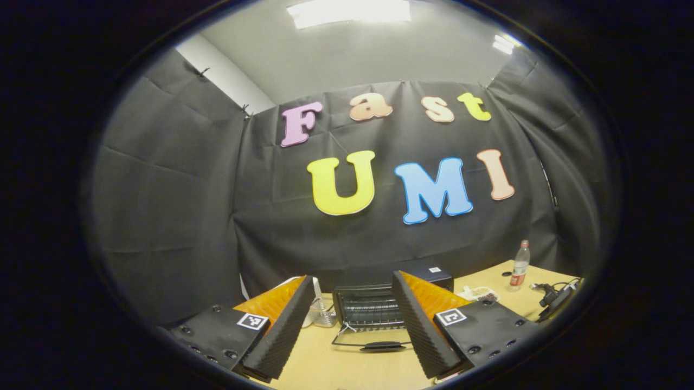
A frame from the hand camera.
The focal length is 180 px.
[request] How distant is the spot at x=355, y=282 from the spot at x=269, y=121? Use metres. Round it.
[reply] 1.29 m
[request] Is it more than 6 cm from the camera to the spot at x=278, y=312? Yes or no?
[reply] yes
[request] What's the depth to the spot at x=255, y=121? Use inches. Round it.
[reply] 44 in
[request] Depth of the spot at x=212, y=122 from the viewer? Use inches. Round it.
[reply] 31 in
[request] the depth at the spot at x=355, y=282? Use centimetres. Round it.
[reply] 48 cm
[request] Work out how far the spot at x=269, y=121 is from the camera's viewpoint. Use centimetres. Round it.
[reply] 109 cm
